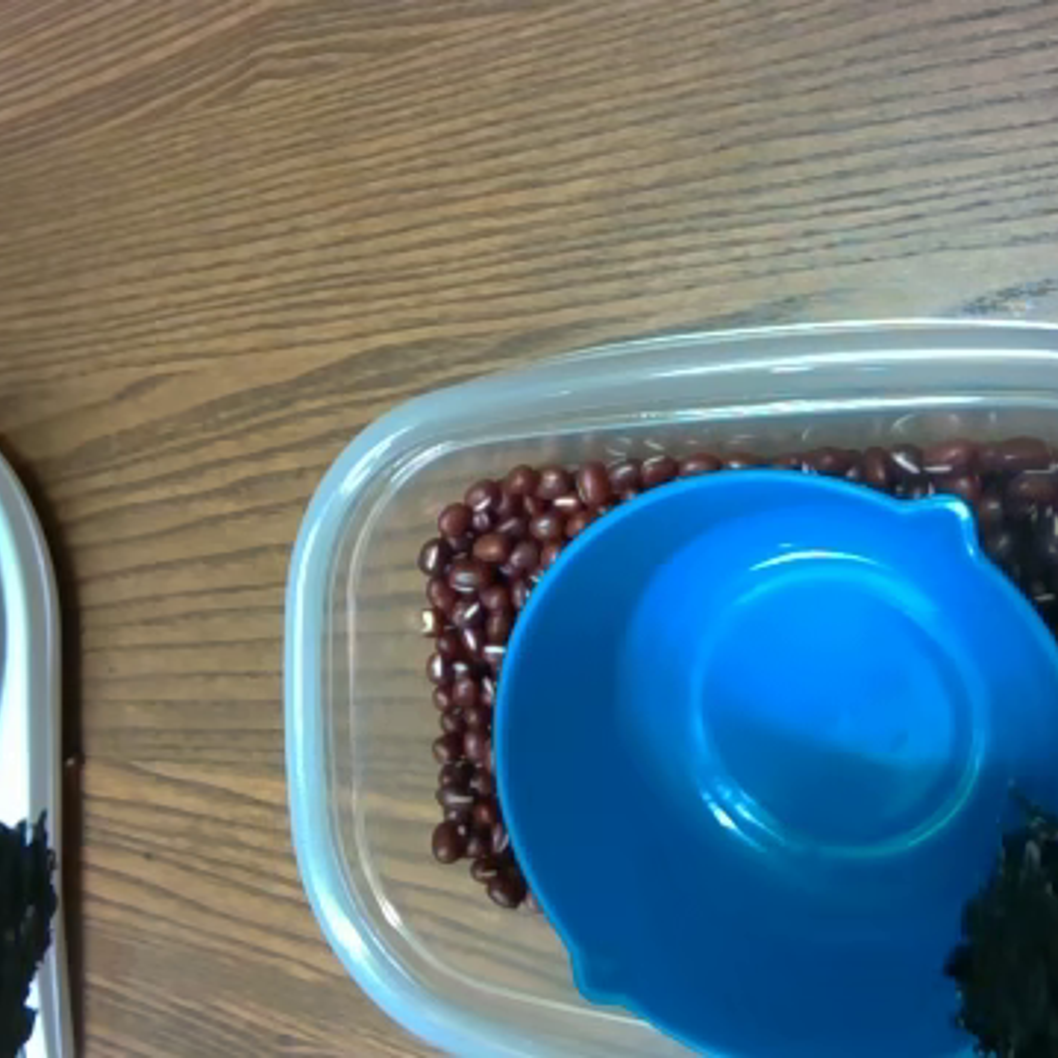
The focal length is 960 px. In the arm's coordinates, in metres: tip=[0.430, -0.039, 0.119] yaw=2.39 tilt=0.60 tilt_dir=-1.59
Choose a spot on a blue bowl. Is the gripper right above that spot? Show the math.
Blue bowl: at (789, 721)
Spot straight below the gripper: (728, 718)
Gap right in the image ≈ 0.011 m
Gap up in the image ≈ 0.000 m
Image right, in the arm's axes = (cos(yaw), sin(yaw)) = (cos(2.39), sin(2.39)) = (-0.731, 0.683)
Image up, in the arm's axes = (-sin(yaw), cos(yaw)) = (-0.683, -0.731)
Move = gap right * image right + gap up * image up = 0.011 * (-0.731, 0.683) + 0.000 * (-0.683, -0.731) = (-0.008, 0.008) m
Target = tip + move = (0.430, -0.039) + (-0.008, 0.008) = (0.422, -0.031) m
Length of the move = sqrt((-0.008)^2 + 0.008^2) = 0.011 m
Lined up (within 0.02 m)? 0.011 < 0.02, so yes
